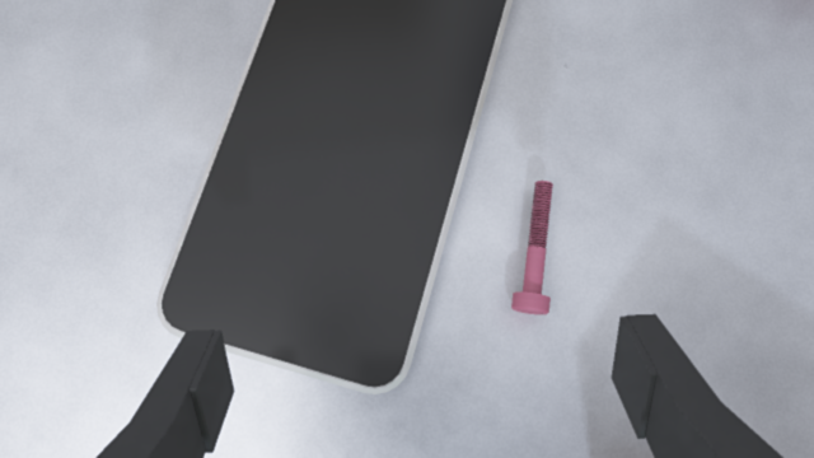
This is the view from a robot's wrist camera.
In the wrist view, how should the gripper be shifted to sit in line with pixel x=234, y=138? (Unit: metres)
0.057 left, 0.021 up

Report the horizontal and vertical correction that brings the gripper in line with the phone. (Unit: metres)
0.025 left, 0.009 up

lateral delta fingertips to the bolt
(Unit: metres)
0.036 right

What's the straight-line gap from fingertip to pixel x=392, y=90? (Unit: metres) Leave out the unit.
0.097

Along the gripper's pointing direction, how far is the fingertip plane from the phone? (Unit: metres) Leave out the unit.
0.070

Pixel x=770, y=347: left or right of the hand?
right

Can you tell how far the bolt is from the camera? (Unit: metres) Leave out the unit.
0.188

